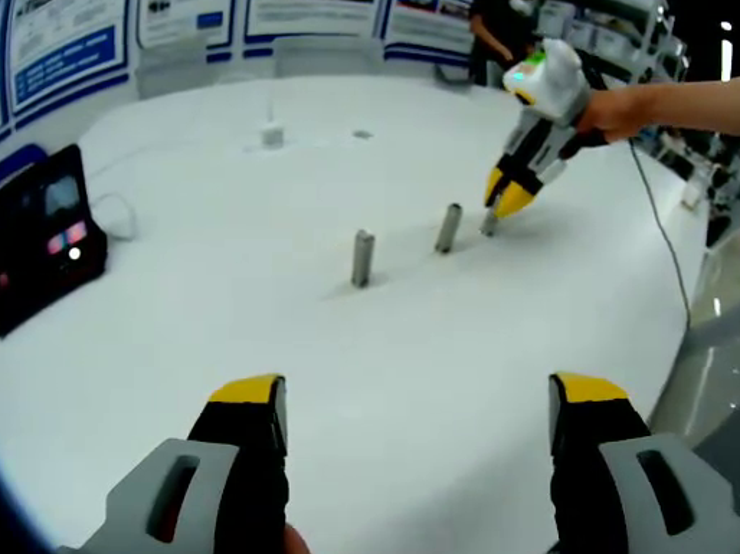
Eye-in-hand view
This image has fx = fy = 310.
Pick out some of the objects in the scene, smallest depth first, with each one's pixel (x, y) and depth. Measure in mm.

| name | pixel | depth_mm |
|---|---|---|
| silver metal cylinder | [364, 242] | 233 |
| silver metal cylinder | [445, 241] | 311 |
| white chair | [295, 55] | 852 |
| small white box | [611, 45] | 1681 |
| small white box | [580, 33] | 1868 |
| small white box | [555, 16] | 2005 |

